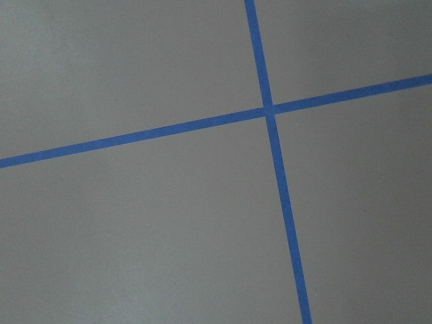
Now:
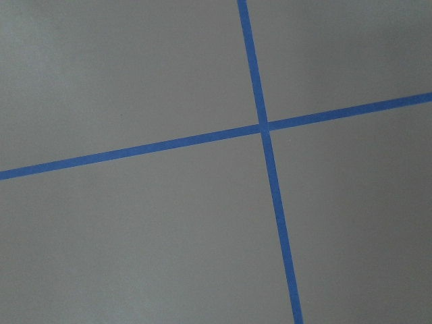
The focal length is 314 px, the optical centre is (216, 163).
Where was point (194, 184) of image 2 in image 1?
[195, 172]
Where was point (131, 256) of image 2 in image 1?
[131, 247]
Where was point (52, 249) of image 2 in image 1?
[50, 239]
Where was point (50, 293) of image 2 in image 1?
[49, 284]
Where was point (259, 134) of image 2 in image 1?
[264, 118]
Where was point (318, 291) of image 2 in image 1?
[326, 283]
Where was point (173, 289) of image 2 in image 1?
[175, 281]
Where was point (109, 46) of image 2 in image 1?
[104, 26]
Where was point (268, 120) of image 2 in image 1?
[274, 103]
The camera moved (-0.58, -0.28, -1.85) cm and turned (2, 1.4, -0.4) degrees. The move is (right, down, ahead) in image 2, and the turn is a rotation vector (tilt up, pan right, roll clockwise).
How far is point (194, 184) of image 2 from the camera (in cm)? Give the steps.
In image 1: (195, 172)
Lens distortion: small
Corrected for the turn = (195, 172) rotated by (-2, -1.4, 0.4) degrees = (187, 183)
Shift in x = 187 - 194 = -7 px, too small to triangulate
Depth by eye ≈ 36.0 cm
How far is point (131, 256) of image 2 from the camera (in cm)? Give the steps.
In image 1: (131, 247)
Lens distortion: small
Corrected for the turn = (131, 247) rotated by (-2, -1.4, 0.4) degrees = (121, 259)
Shift in x = 121 - 131 = -10 px
Pixels from centre = 121 - 216 = -95 px
Depth = (focal length * move right - pixels from centre * move ahead) / shift = (314 * (-0.58) - (-95) * (-1.85)) / (-10) = (-182.12 - 175.75) / (-10) = -357.87 / (-10) = 35.8 cm
